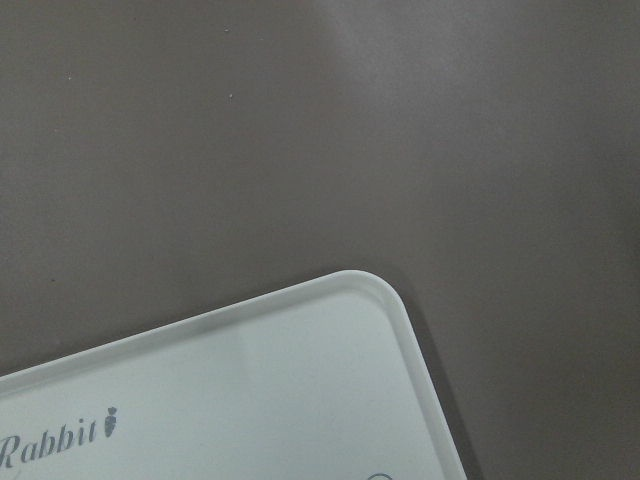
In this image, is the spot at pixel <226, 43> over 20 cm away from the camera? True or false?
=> true
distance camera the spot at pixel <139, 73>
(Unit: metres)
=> I'd say 0.350 m.
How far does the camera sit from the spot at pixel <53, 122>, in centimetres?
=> 34.1 cm, roughly.
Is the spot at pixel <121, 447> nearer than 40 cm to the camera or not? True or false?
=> true
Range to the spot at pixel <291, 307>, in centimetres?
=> I'd say 30.2 cm.
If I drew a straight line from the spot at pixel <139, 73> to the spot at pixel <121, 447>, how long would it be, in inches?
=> Best guess: 10.3 in.
